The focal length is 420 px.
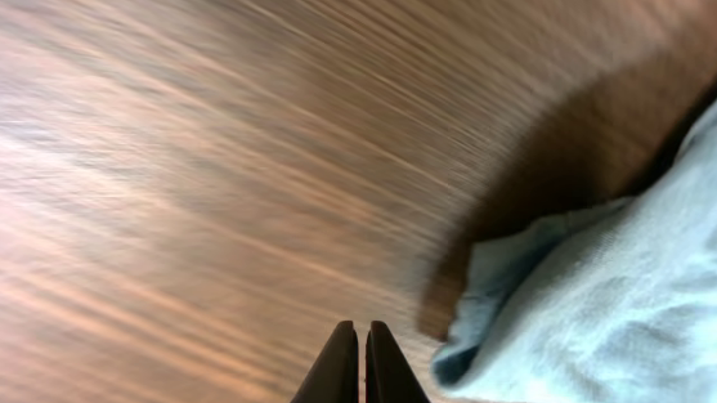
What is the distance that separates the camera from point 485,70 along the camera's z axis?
0.093 m

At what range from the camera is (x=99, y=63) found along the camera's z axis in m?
0.087

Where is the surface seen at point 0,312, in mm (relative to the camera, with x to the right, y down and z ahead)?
(-95, 29, 112)

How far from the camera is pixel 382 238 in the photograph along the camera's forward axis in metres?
0.111

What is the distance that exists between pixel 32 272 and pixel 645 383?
0.183 metres

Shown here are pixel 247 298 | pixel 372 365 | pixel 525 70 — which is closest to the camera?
pixel 372 365

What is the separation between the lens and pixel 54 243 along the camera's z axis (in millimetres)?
105

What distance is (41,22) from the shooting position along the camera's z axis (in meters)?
0.083

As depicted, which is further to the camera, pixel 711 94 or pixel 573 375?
pixel 573 375

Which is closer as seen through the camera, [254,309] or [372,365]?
[372,365]

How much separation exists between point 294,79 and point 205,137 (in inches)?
0.96

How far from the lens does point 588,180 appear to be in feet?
0.354

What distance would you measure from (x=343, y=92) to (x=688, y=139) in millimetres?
87

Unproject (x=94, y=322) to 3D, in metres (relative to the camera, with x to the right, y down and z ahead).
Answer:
(-0.073, 0.033, 0.116)

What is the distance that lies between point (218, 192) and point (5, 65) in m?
0.049

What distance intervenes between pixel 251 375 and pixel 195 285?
0.037m

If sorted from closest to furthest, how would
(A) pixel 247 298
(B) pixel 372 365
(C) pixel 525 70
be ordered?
(B) pixel 372 365, (C) pixel 525 70, (A) pixel 247 298

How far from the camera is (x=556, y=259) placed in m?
0.110

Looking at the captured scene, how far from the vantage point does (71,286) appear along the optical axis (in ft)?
0.362

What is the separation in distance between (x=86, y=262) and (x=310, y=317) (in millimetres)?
60

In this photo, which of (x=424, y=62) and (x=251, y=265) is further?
(x=251, y=265)

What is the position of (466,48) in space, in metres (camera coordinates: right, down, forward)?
(0.024, -0.034, 0.091)

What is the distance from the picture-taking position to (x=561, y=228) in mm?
109
